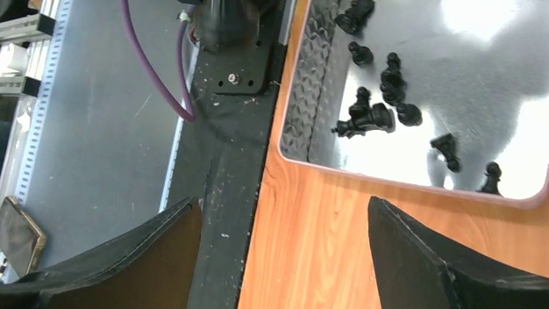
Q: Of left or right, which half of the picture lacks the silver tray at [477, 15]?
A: left
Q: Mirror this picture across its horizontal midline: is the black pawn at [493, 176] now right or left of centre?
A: right
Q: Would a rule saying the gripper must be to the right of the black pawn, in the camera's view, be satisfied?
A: no
